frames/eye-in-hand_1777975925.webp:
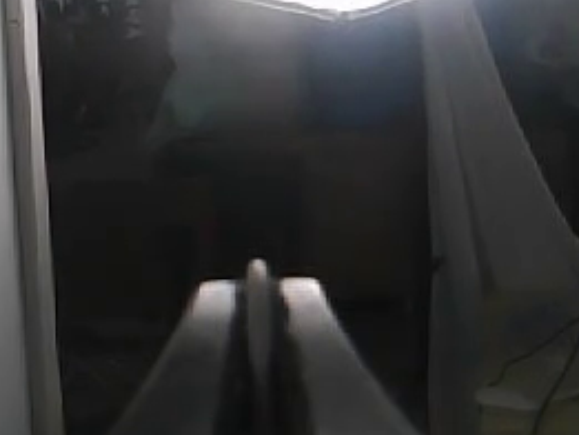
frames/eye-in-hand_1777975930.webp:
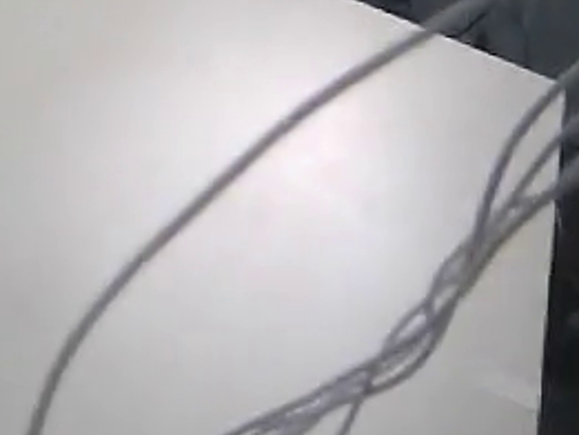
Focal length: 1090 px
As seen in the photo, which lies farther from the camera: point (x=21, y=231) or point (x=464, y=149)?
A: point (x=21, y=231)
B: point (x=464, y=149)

B

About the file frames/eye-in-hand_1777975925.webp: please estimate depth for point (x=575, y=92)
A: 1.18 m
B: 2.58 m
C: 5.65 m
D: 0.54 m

B

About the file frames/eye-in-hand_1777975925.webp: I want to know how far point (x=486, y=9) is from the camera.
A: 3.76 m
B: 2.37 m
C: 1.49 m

B

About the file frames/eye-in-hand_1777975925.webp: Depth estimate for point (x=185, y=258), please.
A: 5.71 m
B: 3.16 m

B

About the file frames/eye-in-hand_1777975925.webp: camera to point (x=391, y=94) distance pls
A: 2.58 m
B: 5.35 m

A

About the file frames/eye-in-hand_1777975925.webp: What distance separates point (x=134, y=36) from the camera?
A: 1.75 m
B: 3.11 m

B

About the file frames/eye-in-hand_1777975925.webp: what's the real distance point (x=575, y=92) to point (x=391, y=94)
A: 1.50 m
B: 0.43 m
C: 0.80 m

B

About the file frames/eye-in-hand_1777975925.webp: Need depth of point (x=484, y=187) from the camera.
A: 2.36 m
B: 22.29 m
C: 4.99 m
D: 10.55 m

A

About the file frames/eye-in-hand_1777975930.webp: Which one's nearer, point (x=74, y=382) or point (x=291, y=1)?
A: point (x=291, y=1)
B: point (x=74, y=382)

B

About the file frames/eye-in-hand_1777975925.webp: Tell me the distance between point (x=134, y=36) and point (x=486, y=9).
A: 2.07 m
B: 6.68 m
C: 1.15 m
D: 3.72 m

C

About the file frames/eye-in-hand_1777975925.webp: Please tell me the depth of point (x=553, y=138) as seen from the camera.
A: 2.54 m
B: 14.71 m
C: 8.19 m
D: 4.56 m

A

